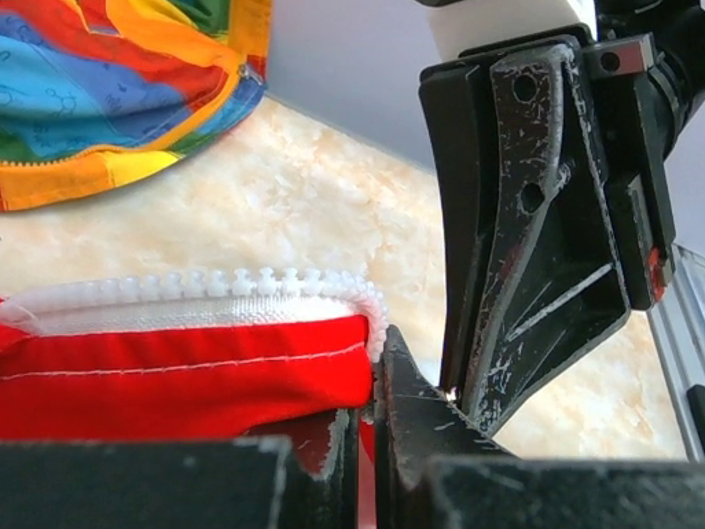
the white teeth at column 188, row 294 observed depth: 10.6 centimeters
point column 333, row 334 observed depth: 10.9 centimeters
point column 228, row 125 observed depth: 44.7 centimeters
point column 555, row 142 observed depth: 17.4 centimeters
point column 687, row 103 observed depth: 22.6 centimeters
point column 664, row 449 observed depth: 40.7 centimeters
